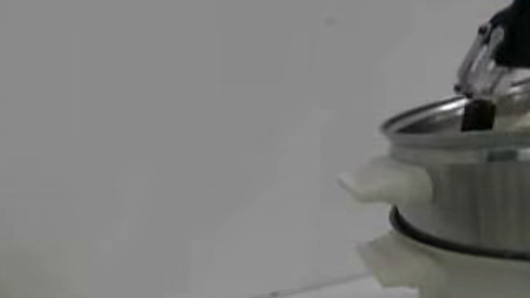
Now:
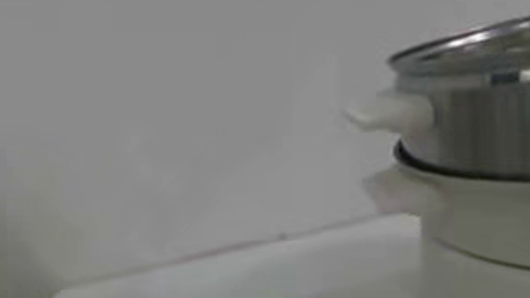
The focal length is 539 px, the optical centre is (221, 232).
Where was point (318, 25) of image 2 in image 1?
[307, 86]
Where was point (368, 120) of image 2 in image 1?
[365, 191]
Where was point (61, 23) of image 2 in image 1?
[51, 85]
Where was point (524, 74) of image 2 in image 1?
[523, 152]
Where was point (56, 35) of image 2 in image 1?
[46, 96]
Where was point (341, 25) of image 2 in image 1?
[330, 86]
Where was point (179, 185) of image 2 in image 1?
[169, 245]
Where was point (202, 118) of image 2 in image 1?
[192, 178]
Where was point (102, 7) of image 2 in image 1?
[92, 69]
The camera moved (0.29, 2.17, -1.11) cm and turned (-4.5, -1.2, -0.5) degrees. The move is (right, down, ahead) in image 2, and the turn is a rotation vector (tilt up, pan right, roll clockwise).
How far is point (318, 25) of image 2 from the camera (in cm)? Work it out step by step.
Match in image 1: (307, 86)
Lens distortion: small
Corrected for the turn = (307, 86) rotated by (4.5, 1.2, 0.5) degrees = (322, 40)
Shift in y = 40 − 25 = 15 px
Pixels from centre = 40 − 232 = -192 px
Depth = (focal length × move down − pixels from centre × move ahead) ÷ shift = (539 × 2.17 − (-192) × (-1.11)) ÷ 15 = (1169.63 − 213.12) ÷ 15 = 956.51 ÷ 15 = 63.8 cm
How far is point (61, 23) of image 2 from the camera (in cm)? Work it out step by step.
Match in image 1: (51, 85)
Lens distortion: small
Corrected for the turn = (51, 85) rotated by (4.5, 1.2, 0.5) degrees = (61, 38)
Shift in y = 38 − 23 = 15 px
Pixels from centre = 38 − 232 = -194 px
Depth = (focal length × move down − pixels from centre × move ahead) ÷ shift = (539 × 2.17 − (-194) × (-1.11)) ÷ 15 = (1169.63 − 215.34) ÷ 15 = 954.29 ÷ 15 = 63.6 cm
